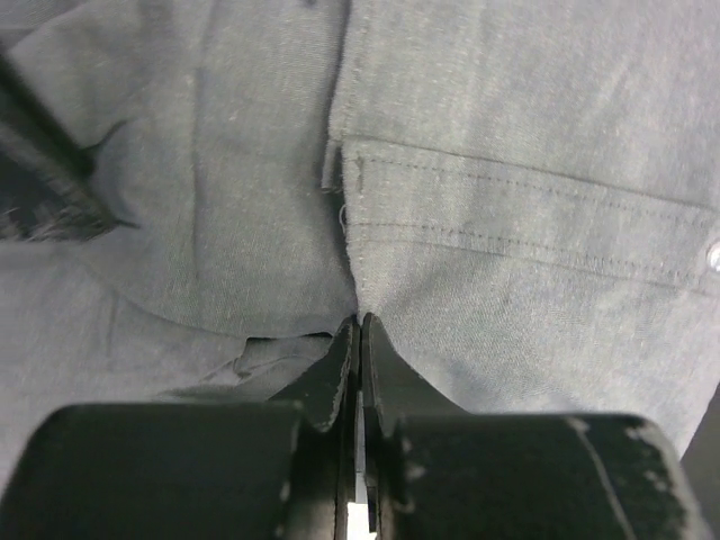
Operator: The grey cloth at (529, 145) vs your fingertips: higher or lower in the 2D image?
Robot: higher
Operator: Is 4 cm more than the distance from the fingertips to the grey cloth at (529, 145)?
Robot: no
